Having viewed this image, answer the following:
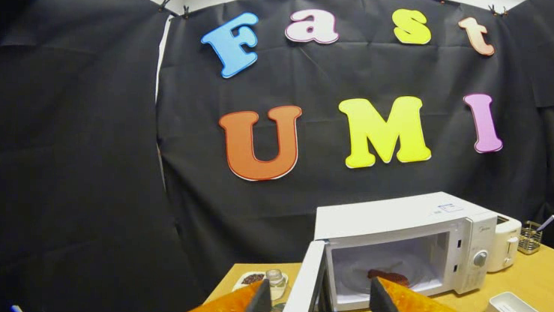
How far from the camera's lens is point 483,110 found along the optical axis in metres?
0.726

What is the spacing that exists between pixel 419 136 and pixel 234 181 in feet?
2.444

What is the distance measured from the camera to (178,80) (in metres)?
0.908

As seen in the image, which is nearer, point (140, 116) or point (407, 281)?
point (407, 281)

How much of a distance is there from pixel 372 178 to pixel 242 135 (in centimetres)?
52.3

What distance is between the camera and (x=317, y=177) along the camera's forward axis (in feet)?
2.817

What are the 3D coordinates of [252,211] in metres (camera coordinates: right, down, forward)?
(-0.097, 0.231, 0.862)

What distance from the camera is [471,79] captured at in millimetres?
755

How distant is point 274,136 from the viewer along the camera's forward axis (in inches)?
34.89

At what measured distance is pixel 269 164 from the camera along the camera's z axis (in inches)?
34.55

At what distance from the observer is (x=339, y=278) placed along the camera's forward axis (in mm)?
536

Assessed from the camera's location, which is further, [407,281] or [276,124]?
[276,124]

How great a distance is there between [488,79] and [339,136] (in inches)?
30.66

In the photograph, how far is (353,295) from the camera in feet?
1.494

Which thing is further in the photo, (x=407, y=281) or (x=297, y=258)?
(x=297, y=258)

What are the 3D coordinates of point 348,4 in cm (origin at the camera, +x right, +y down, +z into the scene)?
(27.8, -82.8, 88.4)

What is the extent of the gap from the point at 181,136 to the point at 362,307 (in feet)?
2.871

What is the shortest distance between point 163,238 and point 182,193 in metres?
0.210

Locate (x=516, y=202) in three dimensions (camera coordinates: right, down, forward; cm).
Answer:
(105.8, 21.6, 65.0)

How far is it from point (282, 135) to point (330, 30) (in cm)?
56.3

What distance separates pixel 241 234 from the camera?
0.861 meters
